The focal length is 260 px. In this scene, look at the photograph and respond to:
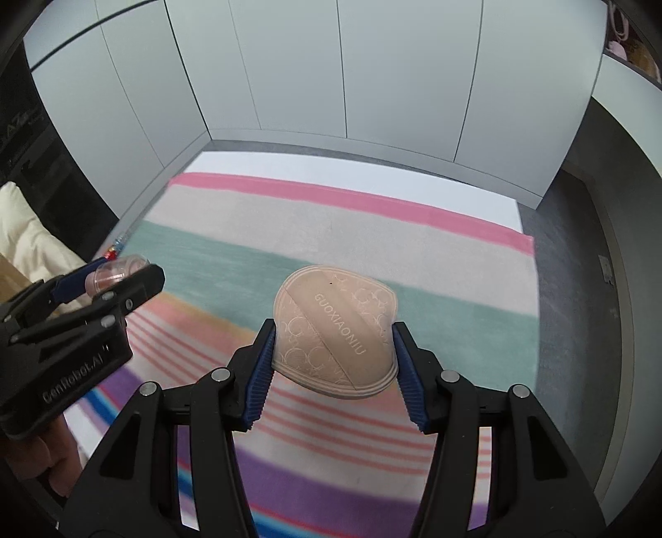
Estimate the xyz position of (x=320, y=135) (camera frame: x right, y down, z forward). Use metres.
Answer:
(-0.053, -0.571, 1.060)

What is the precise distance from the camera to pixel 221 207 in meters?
0.32

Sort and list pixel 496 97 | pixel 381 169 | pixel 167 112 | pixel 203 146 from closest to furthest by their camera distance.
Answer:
pixel 381 169 → pixel 496 97 → pixel 167 112 → pixel 203 146

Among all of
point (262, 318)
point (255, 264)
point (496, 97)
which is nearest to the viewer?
point (262, 318)

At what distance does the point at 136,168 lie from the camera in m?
0.93

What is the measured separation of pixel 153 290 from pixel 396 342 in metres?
0.14

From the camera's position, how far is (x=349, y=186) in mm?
313

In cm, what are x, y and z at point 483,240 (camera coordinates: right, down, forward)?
(17.3, -2.4, 25.5)

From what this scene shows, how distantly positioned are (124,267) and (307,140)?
1151 millimetres

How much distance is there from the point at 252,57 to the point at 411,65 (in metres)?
0.66

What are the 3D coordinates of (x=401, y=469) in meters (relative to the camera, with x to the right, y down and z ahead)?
(0.056, 0.167, 0.147)

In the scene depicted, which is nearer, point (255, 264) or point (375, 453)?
point (375, 453)

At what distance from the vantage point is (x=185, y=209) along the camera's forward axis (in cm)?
32.3

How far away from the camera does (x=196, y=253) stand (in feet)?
0.91

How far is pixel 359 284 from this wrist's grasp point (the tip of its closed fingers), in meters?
0.03

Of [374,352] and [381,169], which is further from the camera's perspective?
[381,169]

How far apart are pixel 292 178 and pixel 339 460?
326 mm

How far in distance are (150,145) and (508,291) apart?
146.6 cm

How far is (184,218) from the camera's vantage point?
314 mm

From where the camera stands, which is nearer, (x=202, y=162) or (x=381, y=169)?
(x=381, y=169)

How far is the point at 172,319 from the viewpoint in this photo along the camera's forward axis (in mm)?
233

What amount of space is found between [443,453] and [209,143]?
166.6cm

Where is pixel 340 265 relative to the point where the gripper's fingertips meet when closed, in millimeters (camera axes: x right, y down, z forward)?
(7, -32, 123)

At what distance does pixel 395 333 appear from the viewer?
0.11 meters

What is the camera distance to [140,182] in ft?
3.23

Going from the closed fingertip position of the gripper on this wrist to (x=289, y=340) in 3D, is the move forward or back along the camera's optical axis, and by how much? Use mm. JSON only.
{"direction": "back", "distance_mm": 27}

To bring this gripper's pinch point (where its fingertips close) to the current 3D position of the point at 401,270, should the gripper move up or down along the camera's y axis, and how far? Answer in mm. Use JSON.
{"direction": "up", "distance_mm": 27}
